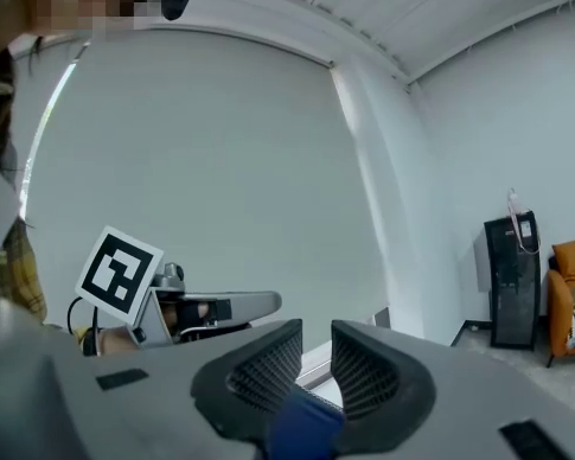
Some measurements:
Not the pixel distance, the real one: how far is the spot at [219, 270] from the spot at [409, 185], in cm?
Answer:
Looks like 109.8 cm.
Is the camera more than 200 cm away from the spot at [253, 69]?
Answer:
no
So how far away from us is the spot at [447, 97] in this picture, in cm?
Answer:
I'd say 106.8 cm.
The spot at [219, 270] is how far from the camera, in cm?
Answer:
That's 63.5 cm.
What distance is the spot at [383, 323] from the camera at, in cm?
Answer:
The camera is 100.7 cm from the spot at [383, 323].
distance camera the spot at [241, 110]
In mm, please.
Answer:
770 mm, roughly.
